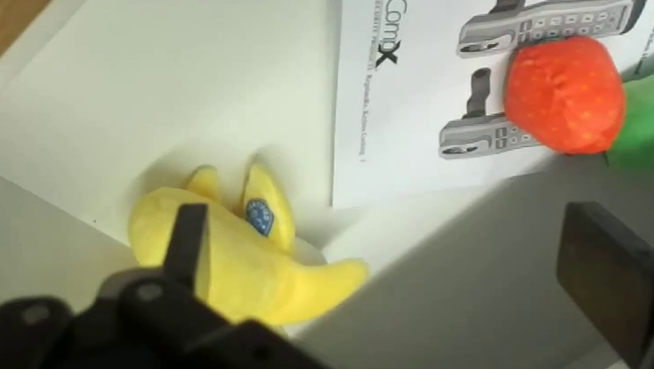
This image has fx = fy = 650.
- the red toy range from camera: 30.5 cm
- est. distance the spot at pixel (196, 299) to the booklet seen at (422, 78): 21.7 cm
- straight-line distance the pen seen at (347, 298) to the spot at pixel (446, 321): not visible
